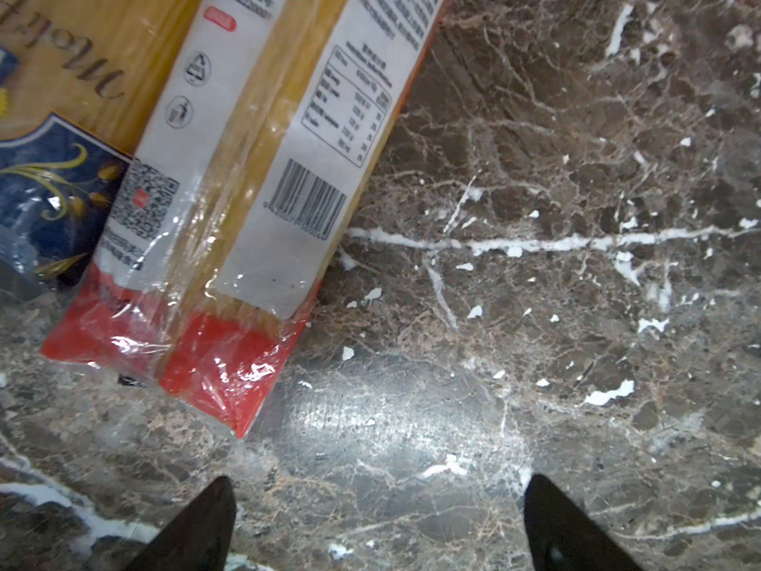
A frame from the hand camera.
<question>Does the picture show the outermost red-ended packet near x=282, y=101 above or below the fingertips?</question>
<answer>above</answer>
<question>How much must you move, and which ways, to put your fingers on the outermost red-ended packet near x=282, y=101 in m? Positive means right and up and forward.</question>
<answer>(-0.033, 0.091, 0.074)</answer>
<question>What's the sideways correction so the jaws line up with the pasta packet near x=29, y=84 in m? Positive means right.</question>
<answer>-0.117</answer>
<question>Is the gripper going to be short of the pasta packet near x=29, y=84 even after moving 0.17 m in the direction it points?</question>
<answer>no</answer>
